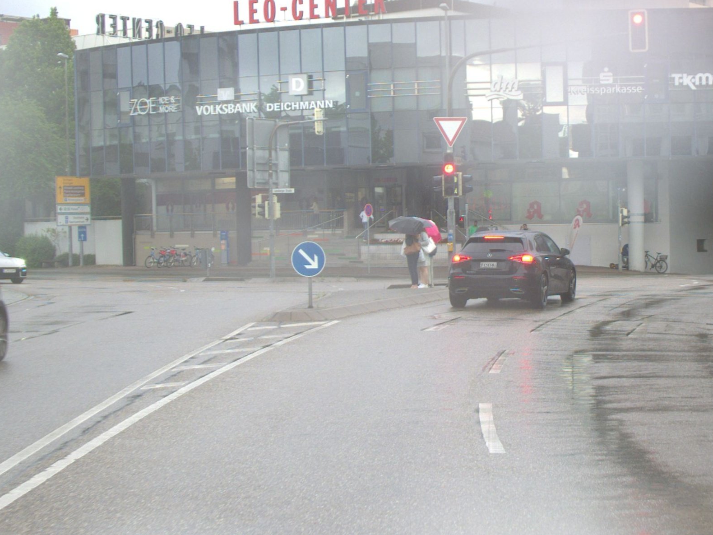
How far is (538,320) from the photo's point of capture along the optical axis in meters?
25.3

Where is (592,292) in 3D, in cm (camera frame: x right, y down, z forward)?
(522, 55, 3407)

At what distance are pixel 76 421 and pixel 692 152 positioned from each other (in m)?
63.3

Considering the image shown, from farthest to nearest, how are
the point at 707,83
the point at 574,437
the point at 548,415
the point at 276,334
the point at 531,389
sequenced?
the point at 707,83, the point at 276,334, the point at 531,389, the point at 548,415, the point at 574,437

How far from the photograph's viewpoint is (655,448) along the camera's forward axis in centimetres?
1094

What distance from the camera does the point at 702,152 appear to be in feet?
239

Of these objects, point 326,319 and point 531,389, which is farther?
point 326,319

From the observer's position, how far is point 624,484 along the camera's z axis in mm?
9423

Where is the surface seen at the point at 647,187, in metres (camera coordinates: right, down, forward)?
(14.34, -3.90, 76.06)

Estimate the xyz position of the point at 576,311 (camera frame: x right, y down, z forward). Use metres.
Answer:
(3.93, 0.77, 27.49)

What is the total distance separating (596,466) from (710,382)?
5.78m

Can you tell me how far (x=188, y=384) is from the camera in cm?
1520

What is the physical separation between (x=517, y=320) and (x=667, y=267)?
5452 centimetres

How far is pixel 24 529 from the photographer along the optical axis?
803 centimetres

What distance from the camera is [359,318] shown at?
2575 centimetres

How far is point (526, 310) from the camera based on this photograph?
90.0ft

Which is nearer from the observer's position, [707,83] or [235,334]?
[235,334]

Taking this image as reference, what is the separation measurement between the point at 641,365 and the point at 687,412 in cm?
467

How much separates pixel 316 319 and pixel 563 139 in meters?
50.2

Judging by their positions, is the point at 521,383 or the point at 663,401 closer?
the point at 663,401

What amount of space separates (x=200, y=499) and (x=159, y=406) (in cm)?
475

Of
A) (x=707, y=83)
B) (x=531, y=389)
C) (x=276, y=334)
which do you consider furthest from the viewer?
(x=707, y=83)

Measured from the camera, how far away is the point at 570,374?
16.6m
